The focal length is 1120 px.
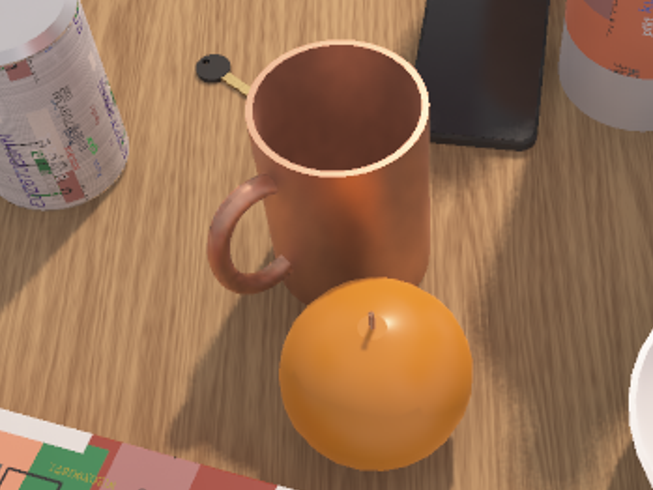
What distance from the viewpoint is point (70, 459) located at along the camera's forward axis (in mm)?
476

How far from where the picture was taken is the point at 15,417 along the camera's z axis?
0.490 m

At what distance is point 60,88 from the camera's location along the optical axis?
540 millimetres

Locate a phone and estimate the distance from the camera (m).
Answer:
(485, 49), 0.637 m

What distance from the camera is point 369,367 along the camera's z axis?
0.446 meters

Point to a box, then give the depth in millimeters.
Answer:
(64, 489), 469 millimeters

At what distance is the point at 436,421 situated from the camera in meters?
0.455

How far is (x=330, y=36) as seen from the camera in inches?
26.11
